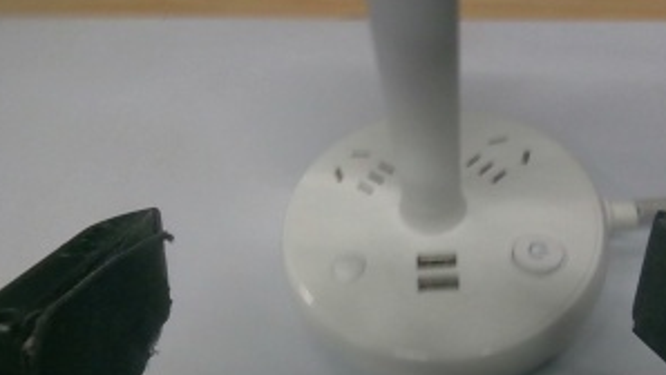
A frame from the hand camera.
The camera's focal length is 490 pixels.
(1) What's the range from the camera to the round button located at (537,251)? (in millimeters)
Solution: 160 mm
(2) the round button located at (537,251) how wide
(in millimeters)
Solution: 16 mm
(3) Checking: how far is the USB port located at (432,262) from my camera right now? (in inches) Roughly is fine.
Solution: 7 in
